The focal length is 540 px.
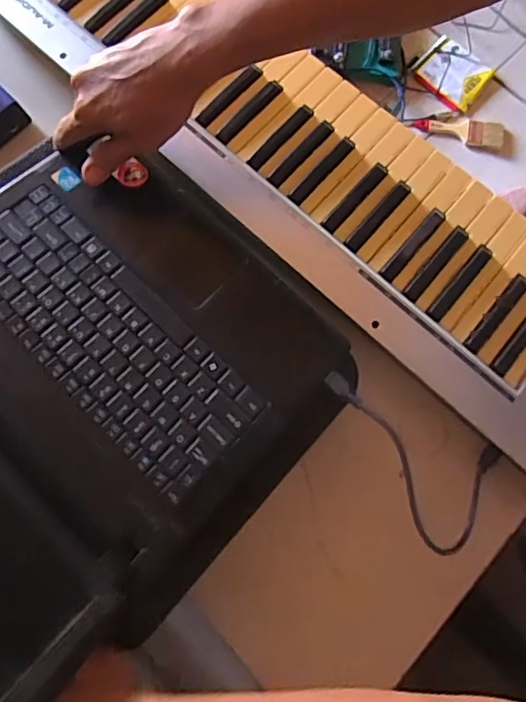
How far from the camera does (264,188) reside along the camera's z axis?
48.0 centimetres

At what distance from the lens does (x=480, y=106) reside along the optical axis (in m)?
1.162

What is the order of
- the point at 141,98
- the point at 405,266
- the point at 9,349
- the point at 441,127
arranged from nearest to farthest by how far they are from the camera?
the point at 141,98, the point at 9,349, the point at 405,266, the point at 441,127

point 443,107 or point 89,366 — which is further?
point 443,107

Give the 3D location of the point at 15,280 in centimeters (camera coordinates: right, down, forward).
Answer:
(-19.0, -5.6, 41.7)

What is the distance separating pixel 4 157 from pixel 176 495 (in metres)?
0.401

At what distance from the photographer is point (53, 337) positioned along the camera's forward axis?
0.409 metres

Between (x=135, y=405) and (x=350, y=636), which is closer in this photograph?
(x=135, y=405)

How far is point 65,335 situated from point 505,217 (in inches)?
15.54

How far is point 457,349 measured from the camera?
1.510 feet

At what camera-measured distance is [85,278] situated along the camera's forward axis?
42.3 centimetres

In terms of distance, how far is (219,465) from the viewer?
406 millimetres

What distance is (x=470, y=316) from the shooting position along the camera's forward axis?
47.5cm

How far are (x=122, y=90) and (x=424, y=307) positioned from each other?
1.003 ft

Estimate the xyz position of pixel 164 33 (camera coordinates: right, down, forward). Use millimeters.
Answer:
(-71, -227, 351)

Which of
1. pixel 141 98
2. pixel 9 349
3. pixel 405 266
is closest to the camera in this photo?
pixel 141 98

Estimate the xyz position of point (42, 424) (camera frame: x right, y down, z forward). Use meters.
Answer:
(-0.153, 0.047, 0.398)

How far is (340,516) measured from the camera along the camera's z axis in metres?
0.523

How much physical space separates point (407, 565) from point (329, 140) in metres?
0.384

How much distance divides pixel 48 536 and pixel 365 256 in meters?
0.321

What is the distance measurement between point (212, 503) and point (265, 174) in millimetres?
283

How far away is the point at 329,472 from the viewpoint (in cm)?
52.6

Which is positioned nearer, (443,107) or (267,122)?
(267,122)
